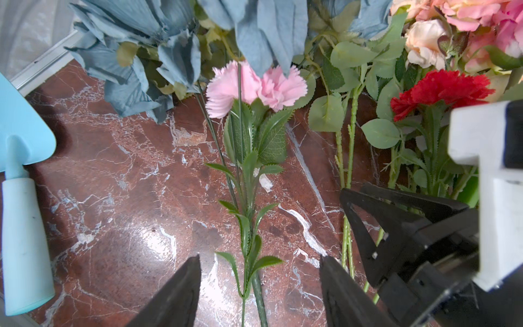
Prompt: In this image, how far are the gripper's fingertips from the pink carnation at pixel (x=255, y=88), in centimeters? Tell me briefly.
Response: Distance is 10.5cm.

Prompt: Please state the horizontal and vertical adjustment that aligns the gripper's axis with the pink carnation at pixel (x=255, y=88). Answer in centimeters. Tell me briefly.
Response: The gripper should go 0.4cm left and 7.4cm up.

